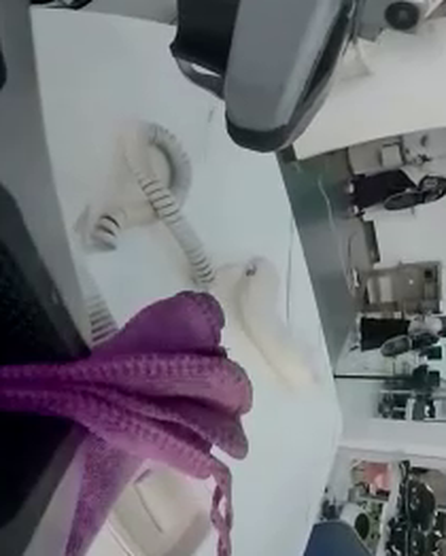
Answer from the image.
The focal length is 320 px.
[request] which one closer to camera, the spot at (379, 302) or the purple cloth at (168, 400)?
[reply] The purple cloth at (168, 400).
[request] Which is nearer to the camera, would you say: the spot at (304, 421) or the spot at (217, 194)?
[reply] The spot at (217, 194).
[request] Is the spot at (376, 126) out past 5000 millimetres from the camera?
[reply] No.
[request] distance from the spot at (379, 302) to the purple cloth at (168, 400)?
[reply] 5494 millimetres.
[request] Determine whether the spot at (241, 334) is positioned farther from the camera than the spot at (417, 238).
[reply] No.
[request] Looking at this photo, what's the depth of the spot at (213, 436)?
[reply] 92 millimetres.
